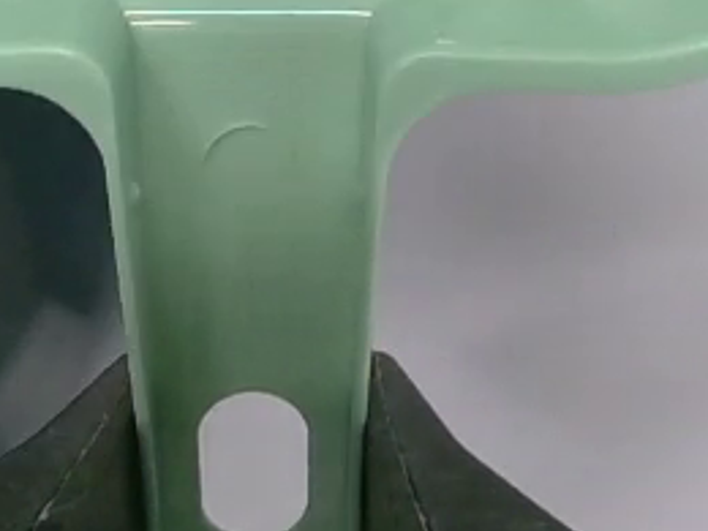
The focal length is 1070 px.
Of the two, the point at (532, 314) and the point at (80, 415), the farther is the point at (532, 314).
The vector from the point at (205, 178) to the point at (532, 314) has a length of 250 mm.
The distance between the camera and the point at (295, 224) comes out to 103 mm.
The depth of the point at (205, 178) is 100 mm.
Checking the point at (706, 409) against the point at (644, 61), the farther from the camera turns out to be the point at (706, 409).
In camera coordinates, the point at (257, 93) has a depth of 96 mm.
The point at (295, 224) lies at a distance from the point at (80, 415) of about 35 mm.
